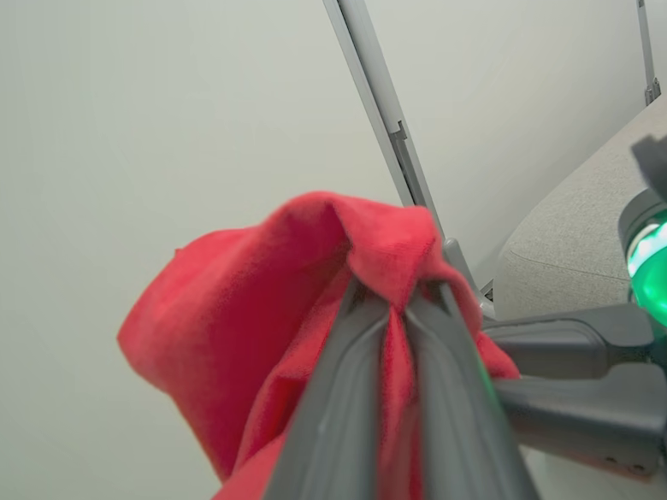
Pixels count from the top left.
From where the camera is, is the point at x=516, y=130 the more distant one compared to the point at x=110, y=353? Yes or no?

Yes

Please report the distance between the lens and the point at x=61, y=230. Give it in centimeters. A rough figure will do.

50 centimeters

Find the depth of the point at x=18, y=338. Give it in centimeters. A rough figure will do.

49 centimeters

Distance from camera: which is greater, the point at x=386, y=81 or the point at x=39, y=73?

The point at x=386, y=81

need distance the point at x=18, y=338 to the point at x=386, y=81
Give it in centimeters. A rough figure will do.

60 centimeters

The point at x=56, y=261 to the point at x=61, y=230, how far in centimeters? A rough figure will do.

3 centimeters

